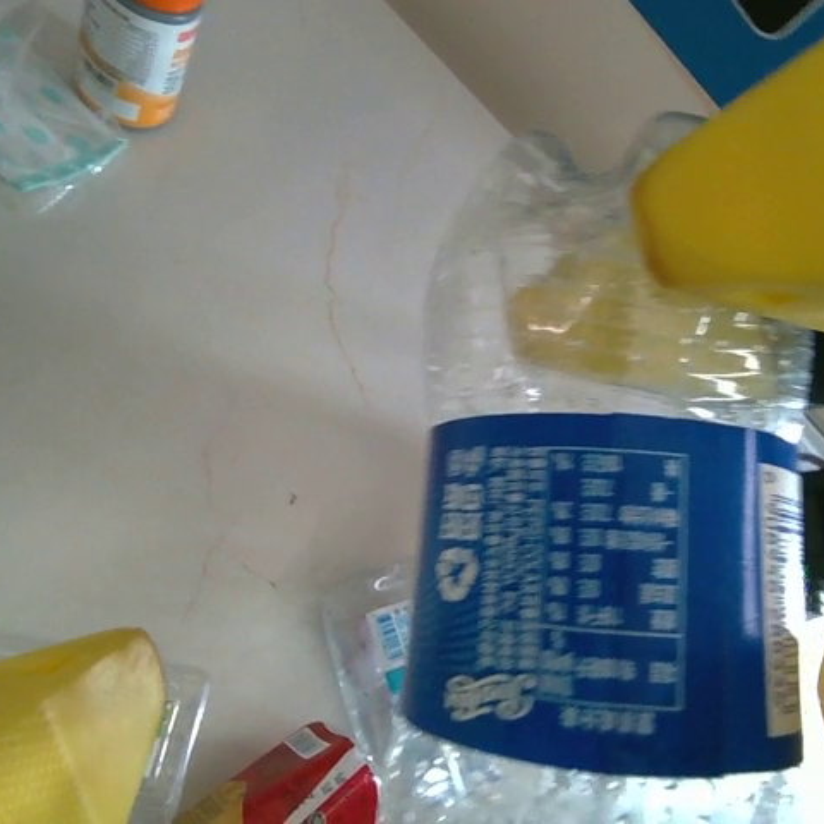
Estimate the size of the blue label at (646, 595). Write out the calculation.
Physical size ≈ 5.1 cm
Edge pixels: (418, 584), (802, 604)
Size in the image = √((802 − 418)² + (604 − 584)²) = 385 px
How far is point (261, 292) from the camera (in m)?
0.41
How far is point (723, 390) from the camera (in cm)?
8.7
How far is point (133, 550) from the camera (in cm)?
31.7
